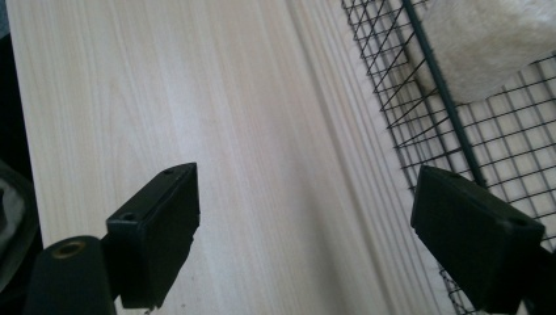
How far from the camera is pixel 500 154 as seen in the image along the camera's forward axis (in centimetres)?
17.9

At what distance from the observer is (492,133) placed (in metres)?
0.181

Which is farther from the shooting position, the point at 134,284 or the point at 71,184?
the point at 71,184

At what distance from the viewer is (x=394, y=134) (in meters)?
0.187

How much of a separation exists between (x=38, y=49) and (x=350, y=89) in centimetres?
23.6

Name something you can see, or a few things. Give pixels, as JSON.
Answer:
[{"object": "basket", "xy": [438, 99]}]

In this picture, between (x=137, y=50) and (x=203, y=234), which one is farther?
(x=137, y=50)

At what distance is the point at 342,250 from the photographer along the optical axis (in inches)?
7.04

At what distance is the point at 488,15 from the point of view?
0.121 metres

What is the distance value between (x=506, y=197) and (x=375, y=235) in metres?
0.084

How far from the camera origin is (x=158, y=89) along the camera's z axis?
20.4 cm

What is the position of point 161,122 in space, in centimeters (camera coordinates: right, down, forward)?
(-8.1, -2.4, 20.0)

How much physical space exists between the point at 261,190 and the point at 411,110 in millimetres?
112

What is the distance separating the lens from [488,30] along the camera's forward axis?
4.96 inches

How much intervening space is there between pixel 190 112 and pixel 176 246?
5.38 inches

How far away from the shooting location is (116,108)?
0.670 feet

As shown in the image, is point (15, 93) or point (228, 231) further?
point (15, 93)

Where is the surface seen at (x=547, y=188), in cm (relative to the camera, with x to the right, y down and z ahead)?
(16.6, 1.9, 17.4)
